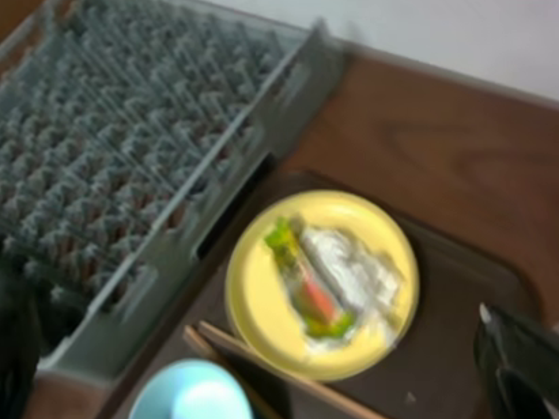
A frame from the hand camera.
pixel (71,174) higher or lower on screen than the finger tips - higher
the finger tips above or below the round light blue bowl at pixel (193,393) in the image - above
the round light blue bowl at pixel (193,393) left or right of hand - left
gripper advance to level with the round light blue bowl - 22.3 cm
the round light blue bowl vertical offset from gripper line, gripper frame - 29.1 cm down
